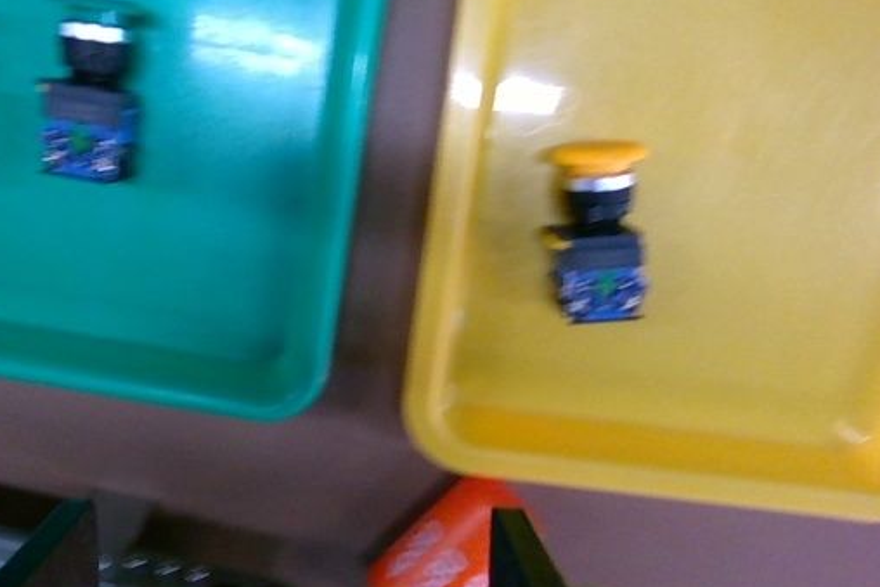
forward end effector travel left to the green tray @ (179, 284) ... 0.18 metres
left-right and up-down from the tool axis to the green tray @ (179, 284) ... Left 0.07 metres / up 0.04 metres
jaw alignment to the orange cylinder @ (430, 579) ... Right 0.05 metres / down 0.11 metres
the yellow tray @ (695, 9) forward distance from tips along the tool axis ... 0.15 metres
